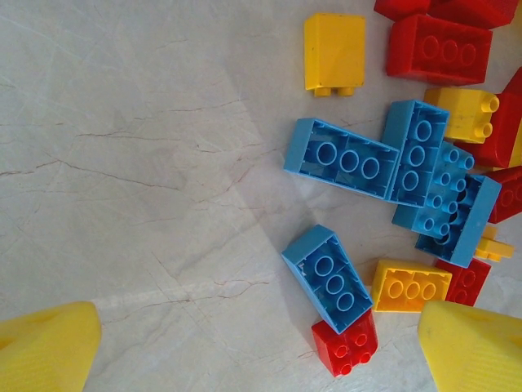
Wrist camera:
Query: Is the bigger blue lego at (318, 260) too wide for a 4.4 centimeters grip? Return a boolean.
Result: False
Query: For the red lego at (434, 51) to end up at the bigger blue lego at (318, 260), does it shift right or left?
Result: Left
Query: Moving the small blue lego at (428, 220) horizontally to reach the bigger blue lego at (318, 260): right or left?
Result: Left
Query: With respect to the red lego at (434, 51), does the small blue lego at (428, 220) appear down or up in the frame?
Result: Down
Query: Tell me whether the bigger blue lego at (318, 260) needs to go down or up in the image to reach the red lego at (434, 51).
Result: Up
